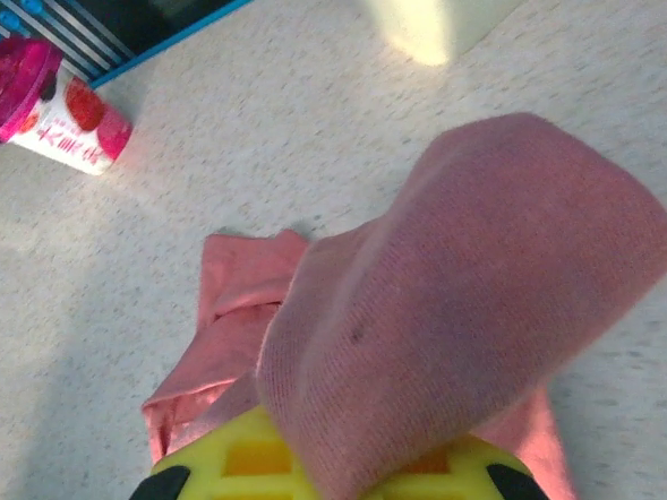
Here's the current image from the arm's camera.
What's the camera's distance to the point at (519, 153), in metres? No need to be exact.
Approx. 0.07 metres.

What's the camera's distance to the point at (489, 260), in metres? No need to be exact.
Approx. 0.07 metres.

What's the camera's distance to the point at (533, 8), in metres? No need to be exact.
Approx. 0.28 metres.

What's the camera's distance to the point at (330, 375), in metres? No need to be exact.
Approx. 0.06 metres.

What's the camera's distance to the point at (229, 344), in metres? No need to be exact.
Approx. 0.28 metres.

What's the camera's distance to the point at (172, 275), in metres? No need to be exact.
Approx. 0.35 metres.

